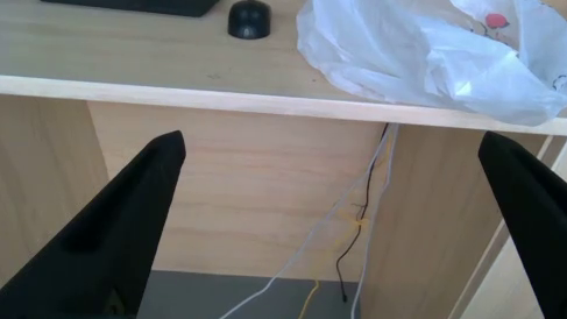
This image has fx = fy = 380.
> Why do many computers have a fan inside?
The fan moves air to keep the parts from overheating.
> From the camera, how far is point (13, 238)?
74.9 cm
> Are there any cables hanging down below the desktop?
Yes, several.
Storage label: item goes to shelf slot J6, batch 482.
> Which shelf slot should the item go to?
It should go to shelf slot J6.
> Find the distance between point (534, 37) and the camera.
38.7 cm
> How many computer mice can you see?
One.
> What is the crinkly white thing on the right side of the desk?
A plastic bag.
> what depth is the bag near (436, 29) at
25.4 cm
